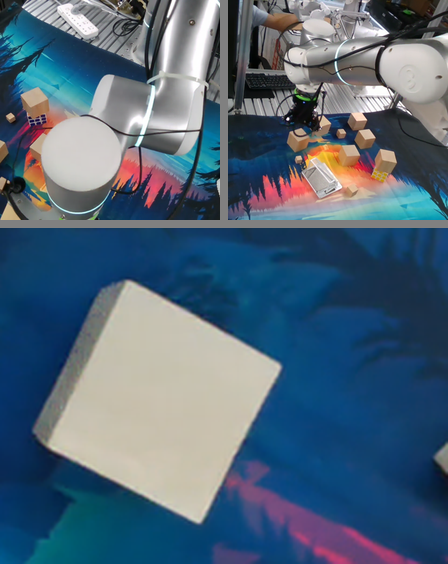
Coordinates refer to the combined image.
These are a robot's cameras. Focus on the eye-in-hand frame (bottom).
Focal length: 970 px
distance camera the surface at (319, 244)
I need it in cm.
39.3 centimeters
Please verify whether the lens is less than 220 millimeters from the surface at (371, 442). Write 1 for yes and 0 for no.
0
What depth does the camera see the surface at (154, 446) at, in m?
0.318 meters
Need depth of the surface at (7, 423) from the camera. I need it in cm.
36.5 centimeters
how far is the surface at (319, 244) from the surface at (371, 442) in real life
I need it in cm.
8.0 centimeters
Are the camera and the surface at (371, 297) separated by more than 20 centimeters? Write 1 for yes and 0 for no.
1
